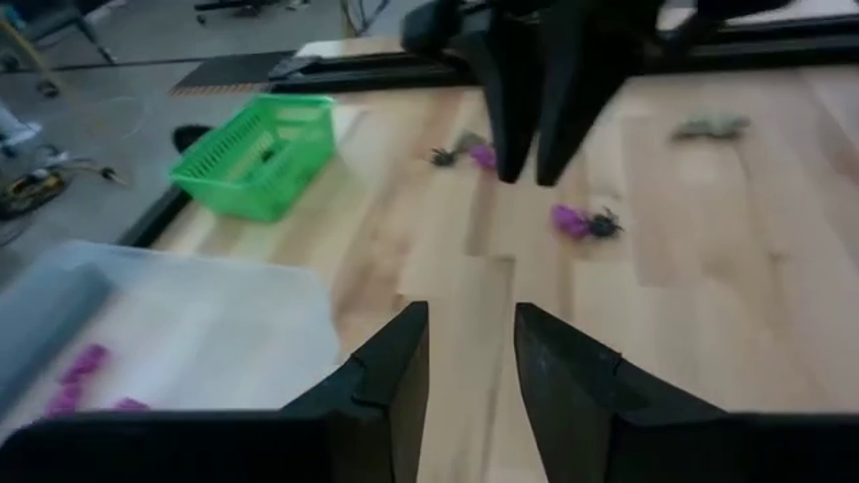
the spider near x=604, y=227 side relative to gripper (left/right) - Right.
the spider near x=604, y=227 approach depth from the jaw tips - 22.9 cm.
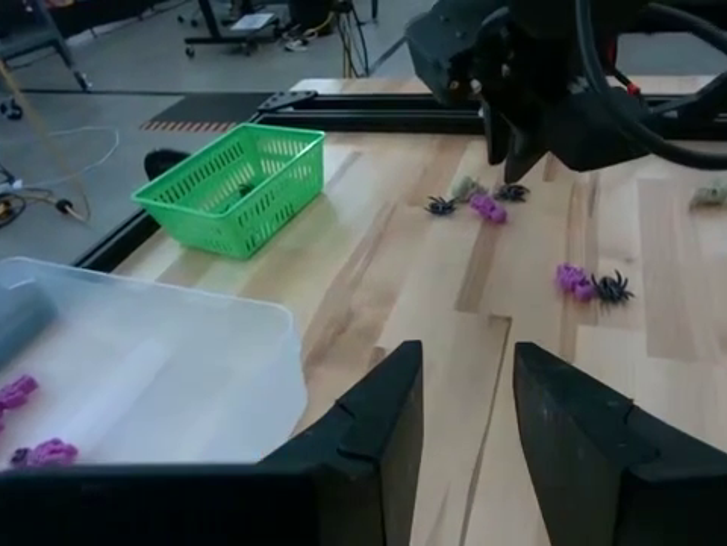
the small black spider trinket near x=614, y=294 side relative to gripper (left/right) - Right.
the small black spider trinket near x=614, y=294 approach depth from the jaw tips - 22.4 cm.
